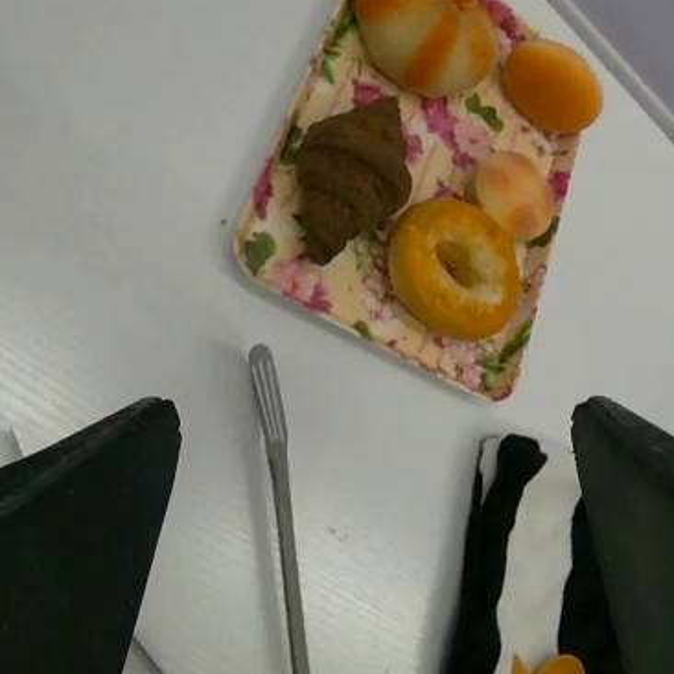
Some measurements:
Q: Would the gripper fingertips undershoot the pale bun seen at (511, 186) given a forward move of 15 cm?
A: yes
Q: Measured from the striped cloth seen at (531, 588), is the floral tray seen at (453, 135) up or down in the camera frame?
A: up
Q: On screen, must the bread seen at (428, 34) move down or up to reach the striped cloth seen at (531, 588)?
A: down
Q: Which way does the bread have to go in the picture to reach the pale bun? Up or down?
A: down
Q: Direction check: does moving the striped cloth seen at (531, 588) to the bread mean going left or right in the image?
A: left
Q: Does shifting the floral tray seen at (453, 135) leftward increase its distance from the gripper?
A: no
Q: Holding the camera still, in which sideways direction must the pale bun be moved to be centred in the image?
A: left
